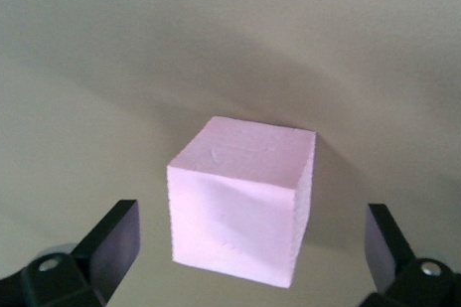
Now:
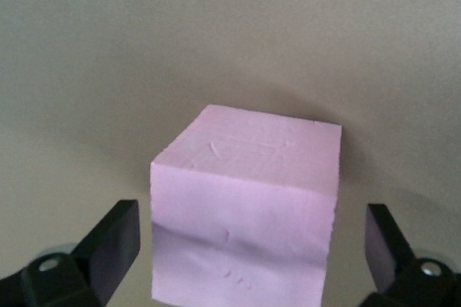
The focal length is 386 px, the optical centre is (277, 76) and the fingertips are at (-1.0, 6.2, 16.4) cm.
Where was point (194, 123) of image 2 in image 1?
[201, 133]
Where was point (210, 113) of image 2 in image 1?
[214, 124]
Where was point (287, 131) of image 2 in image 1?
[271, 138]
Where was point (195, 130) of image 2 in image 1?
[201, 139]
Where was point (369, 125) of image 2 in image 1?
[341, 131]
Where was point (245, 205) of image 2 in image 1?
[233, 196]
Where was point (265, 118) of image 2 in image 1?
[256, 127]
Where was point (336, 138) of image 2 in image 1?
[309, 143]
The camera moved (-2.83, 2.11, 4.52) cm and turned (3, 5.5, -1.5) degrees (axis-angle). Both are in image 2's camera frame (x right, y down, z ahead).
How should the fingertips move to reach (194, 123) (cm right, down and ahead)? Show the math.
Match in image 1: (201, 133)
Lens distortion: small
Corrected for the turn = (201, 133) rotated by (-3, -5.5, 1.5) degrees = (159, 153)
Parallax in x = 159 - 194 = -35 px
Pixels from centre = 159 - 277 = -118 px
Depth = (focal length × move right - pixels from centre × move ahead) / parallax = (386 × (-2.83) - (-118) × 4.52) / (-35) = (-1092.38 - (-533.36)) / (-35) = -559.02 / (-35) = 16.0 cm
Right of the camera = (x - centre x) × depth / focal length = (194 - 277) × 16.0 / 386 = -3.4 cm
Down from the camera = (y - centre y) × depth / focal length = (123 - 76) × 16.0 / 386 = 1.9 cm
Offset = (right, down, depth) - fingertips = (-3.4, 1.9, 16.0) - (-1.0, 6.2, 16.4) = (-2.4, -4.3, -0.4) cm
Is that point where the fingertips would close? no
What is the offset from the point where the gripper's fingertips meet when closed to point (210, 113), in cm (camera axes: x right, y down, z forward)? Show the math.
Match in image 1: (214, 124)
Lens distortion: small
Corrected for the turn = (214, 124) rotated by (-3, -5.5, 1.5) degrees = (173, 144)
Parallax in x = 173 - 210 = -37 px
Pixels from centre = 173 - 277 = -104 px
Depth = (focal length × move right - pixels from centre × move ahead) / parallax = (386 × (-2.83) - (-104) × 4.52) / (-37) = (-1092.38 - (-470.08)) / (-37) = -622.3 / (-37) = 16.8 cm
Right of the camera = (x - centre x) × depth / focal length = (210 - 277) × 16.8 / 386 = -2.9 cm
Down from the camera = (y - centre y) × depth / focal length = (113 - 76) × 16.8 / 386 = 1.6 cm
Offset = (right, down, depth) - fingertips = (-2.9, 1.6, 16.8) - (-1.0, 6.2, 16.4) = (-1.9, -4.6, 0.4) cm
Is that point where the fingertips would close? no
